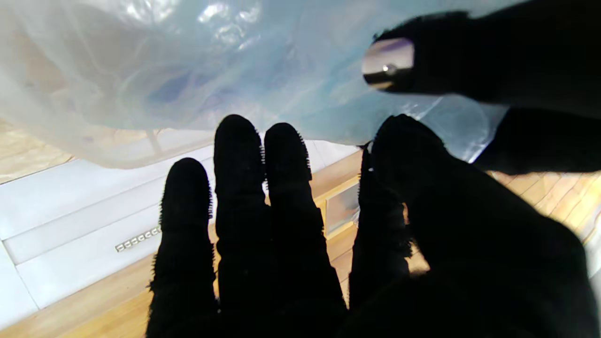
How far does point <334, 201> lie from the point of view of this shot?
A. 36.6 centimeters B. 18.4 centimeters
A.

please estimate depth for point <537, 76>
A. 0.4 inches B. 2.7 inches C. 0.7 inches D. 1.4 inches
B.

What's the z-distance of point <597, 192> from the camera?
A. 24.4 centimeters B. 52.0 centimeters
B.

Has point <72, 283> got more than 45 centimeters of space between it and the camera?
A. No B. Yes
A.

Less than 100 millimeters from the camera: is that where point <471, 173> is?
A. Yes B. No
A.

